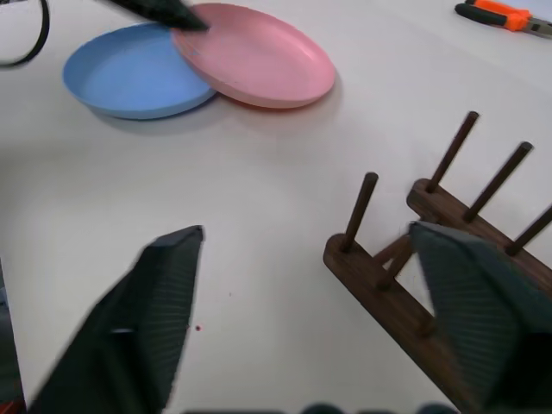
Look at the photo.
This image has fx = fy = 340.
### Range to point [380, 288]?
Roughly 8.9 inches from the viewpoint.

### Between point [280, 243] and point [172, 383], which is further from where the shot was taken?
It's point [280, 243].

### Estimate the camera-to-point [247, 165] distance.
Maybe 12.3 inches.

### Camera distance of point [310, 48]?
I'd estimate 17.3 inches.

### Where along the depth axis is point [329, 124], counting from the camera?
The camera is 13.9 inches from point [329, 124].

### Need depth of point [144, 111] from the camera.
Estimated at 12.9 inches.

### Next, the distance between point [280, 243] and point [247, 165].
~3.5 inches

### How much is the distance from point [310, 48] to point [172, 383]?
About 17.5 inches apart.

